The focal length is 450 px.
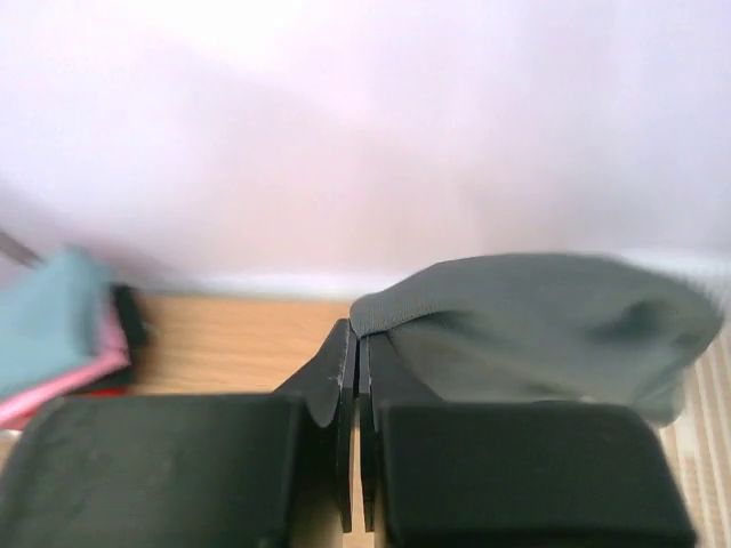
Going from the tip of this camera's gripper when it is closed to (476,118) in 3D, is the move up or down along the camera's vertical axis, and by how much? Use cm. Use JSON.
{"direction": "up", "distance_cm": 16.8}

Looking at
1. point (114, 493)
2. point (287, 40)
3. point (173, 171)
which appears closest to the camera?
point (114, 493)

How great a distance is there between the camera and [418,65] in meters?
0.40

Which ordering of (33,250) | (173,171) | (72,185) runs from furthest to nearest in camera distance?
(33,250), (72,185), (173,171)

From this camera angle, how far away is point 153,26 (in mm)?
406

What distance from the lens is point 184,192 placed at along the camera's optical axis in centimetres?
61.1

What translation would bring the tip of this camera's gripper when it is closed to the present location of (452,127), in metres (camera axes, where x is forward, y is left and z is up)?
(0.295, -0.088, 0.164)

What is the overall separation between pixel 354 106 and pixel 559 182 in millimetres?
232

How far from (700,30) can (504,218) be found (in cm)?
25.4

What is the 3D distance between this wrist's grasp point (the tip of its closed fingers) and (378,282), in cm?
56.8

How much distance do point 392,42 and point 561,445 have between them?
1.338ft

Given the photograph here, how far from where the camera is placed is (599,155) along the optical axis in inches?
17.39

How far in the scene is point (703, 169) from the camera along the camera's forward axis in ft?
1.42

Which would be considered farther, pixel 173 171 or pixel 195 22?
pixel 173 171

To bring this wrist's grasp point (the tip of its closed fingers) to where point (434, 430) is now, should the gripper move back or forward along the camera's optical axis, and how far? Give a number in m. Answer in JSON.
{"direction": "back", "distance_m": 0.110}

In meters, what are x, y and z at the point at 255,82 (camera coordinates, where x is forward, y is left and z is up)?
(0.441, 0.111, 0.189)

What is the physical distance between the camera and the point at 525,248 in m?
0.58

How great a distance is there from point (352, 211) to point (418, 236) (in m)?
0.10

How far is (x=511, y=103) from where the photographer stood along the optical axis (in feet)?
1.34

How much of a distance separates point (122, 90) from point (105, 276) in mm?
325

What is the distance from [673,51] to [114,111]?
1.810 feet

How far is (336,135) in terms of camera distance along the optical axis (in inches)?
18.88

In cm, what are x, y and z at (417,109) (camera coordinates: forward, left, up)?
(43.4, -4.9, 16.0)

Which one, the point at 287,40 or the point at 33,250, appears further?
the point at 33,250

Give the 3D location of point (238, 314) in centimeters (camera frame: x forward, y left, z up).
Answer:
(78.8, 22.7, -7.2)

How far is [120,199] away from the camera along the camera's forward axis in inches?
25.71

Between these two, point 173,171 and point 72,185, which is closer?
point 173,171
